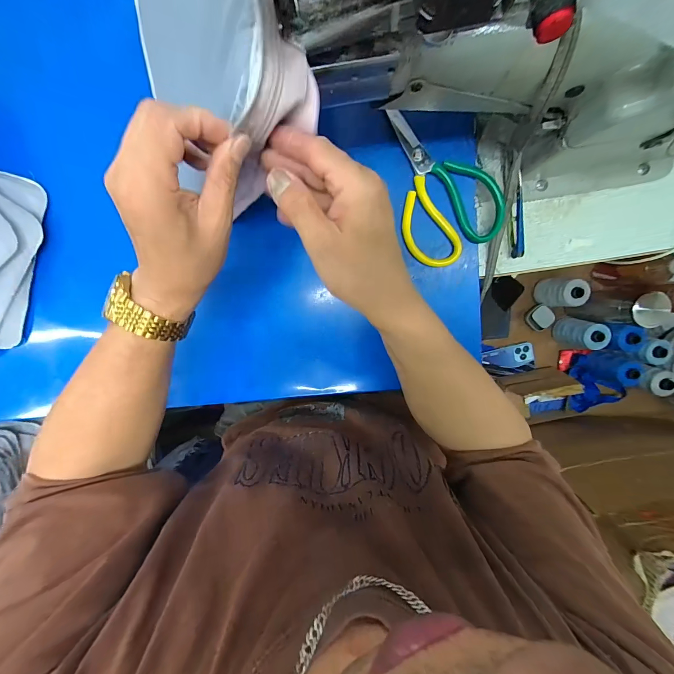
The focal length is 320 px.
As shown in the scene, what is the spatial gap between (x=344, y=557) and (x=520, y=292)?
78.7cm

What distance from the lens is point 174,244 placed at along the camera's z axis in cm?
20.6

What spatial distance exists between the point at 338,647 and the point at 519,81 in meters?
0.39

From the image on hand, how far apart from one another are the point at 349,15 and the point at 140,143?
0.469 feet

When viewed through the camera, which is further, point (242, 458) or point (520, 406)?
point (520, 406)

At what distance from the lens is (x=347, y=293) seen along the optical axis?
217 mm

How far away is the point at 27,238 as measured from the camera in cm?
40.3

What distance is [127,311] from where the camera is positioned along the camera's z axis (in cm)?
23.9

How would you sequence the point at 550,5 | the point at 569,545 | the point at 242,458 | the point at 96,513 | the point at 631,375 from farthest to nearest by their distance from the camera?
the point at 631,375 → the point at 242,458 → the point at 96,513 → the point at 569,545 → the point at 550,5

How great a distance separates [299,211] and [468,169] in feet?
0.79

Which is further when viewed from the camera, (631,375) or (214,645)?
(631,375)

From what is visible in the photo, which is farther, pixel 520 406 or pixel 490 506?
pixel 520 406

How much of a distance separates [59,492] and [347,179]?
326 millimetres

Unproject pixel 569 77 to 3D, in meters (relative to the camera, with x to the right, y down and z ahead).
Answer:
(0.175, -0.196, 0.238)

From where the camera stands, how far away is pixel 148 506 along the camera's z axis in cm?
26.2

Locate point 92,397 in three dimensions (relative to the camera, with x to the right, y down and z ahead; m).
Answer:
(-0.198, 0.049, 0.256)

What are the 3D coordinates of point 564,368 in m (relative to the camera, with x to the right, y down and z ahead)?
(0.560, 0.078, 0.777)

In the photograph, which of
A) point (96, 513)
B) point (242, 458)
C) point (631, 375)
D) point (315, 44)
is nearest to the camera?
point (315, 44)

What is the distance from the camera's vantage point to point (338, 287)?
0.21 m

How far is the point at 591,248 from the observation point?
1.264 ft

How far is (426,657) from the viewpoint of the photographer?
6.7cm

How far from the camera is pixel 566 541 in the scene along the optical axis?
0.22m

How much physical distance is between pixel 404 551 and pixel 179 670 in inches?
5.49
